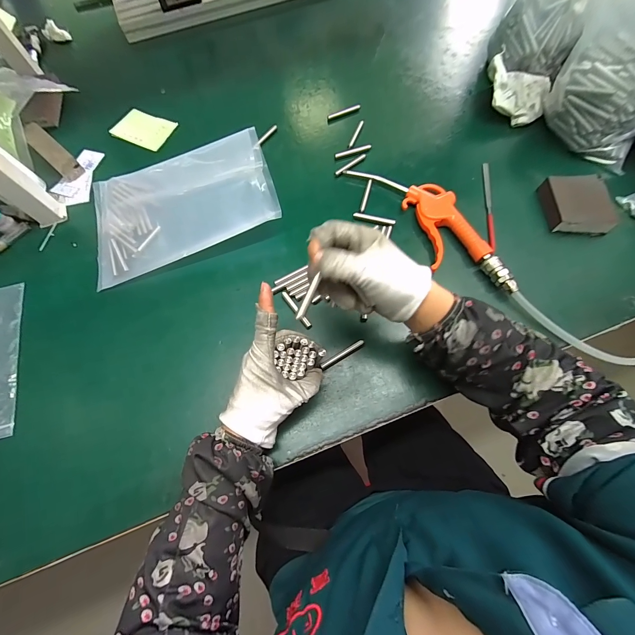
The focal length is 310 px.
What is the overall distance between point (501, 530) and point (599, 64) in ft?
1.847

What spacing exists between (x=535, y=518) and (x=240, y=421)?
23.9cm

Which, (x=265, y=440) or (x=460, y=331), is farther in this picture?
(x=265, y=440)

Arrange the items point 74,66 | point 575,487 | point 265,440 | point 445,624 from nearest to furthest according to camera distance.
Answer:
1. point 445,624
2. point 575,487
3. point 265,440
4. point 74,66

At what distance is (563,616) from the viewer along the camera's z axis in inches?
5.42

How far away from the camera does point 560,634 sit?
137 millimetres

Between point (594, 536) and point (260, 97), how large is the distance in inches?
27.78

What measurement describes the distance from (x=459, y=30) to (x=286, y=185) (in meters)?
0.505

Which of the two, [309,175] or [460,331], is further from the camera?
[309,175]

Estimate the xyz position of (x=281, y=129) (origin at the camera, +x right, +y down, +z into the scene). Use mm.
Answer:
(-60, -313, 509)

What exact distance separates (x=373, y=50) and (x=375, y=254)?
56.9 cm

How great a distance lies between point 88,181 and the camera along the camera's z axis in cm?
48.7

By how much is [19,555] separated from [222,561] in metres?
0.228

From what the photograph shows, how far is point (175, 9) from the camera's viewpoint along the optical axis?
607mm

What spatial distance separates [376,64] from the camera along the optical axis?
0.571 metres

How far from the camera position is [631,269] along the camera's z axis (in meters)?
0.409

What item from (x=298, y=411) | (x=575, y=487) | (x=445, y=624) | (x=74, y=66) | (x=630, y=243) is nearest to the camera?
(x=445, y=624)

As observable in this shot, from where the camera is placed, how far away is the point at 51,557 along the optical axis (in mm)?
302

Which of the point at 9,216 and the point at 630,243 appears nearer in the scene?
the point at 630,243

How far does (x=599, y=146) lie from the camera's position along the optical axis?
43.9cm

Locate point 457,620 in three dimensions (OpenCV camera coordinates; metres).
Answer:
(0.082, 0.178, 0.179)

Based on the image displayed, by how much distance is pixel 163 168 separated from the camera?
18.40 inches

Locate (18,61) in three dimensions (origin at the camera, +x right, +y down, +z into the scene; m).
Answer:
(-0.526, -0.451, 0.537)
